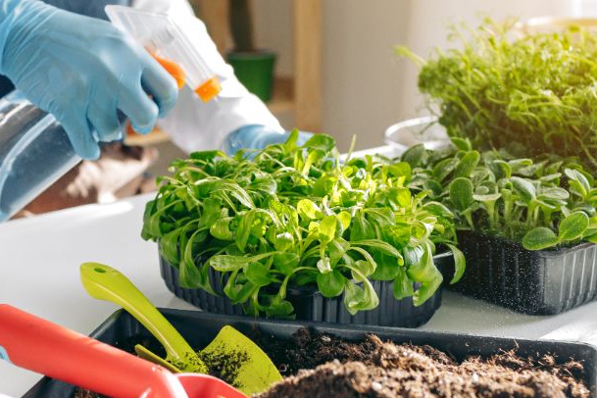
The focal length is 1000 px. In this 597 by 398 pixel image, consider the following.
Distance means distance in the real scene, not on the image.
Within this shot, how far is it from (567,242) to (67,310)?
44 centimetres

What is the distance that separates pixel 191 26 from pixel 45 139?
0.78 ft

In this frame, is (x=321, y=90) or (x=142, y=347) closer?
(x=142, y=347)

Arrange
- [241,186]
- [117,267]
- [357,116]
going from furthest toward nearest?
1. [357,116]
2. [117,267]
3. [241,186]

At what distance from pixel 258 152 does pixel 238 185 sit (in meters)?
0.11

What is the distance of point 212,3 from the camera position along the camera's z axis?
2829mm

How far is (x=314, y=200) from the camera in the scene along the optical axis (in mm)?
833

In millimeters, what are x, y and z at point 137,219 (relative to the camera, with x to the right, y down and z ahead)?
(-191, 24, 1174)

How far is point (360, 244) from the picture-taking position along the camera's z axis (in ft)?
2.58

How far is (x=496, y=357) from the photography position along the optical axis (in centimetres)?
69

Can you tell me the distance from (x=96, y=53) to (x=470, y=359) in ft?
1.99

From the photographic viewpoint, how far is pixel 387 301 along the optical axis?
2.68 ft

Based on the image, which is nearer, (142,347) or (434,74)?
(142,347)

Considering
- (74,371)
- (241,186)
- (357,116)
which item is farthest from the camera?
(357,116)

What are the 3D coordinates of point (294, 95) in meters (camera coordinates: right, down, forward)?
(-0.01, -0.28, 2.74)

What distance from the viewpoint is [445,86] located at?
1.16m

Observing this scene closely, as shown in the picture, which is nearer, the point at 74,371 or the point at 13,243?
the point at 74,371

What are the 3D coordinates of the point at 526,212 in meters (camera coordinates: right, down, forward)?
(0.20, 0.01, 0.90)

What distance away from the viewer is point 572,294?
90 cm

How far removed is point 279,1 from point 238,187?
230 centimetres

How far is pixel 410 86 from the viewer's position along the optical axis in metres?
2.44

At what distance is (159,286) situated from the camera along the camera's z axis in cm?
96

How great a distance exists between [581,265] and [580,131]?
0.20 meters
